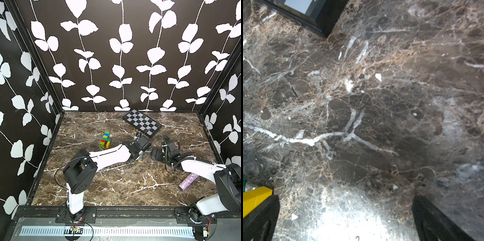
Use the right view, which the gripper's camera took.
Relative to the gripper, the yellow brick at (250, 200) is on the left.
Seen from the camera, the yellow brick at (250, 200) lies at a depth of 13.7 cm.
